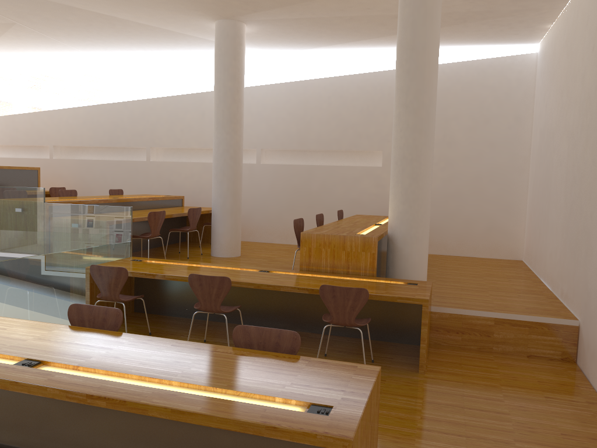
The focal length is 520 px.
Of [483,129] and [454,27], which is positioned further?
[483,129]

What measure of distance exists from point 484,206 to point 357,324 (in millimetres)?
4843

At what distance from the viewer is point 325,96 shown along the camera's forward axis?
8636 millimetres

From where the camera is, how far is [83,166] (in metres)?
10.1

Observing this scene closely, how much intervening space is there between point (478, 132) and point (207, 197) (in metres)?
4.73

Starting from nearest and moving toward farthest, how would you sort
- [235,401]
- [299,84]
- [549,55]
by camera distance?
[235,401], [549,55], [299,84]

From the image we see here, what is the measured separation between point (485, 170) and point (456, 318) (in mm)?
3967

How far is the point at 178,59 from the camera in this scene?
31.0ft

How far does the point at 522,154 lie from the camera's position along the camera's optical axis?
785cm

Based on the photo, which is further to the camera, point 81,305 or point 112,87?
point 112,87

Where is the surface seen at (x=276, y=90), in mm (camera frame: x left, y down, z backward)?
(385, -2296, -8872)

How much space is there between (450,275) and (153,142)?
599 cm

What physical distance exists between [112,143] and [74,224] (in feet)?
14.7

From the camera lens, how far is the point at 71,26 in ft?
26.1

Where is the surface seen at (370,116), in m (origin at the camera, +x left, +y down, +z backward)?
(-1.18, -1.75, -8.45)

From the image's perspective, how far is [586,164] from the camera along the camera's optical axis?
4.53 m

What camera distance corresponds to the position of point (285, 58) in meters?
8.91

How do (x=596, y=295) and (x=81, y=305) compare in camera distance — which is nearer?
(x=81, y=305)

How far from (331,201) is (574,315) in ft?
15.4

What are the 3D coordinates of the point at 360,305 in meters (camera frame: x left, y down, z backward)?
(-0.47, 0.62, -3.96)

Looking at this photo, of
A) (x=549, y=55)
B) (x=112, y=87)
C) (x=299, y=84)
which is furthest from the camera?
(x=112, y=87)

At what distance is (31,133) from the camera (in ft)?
34.0

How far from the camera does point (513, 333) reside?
4603 millimetres
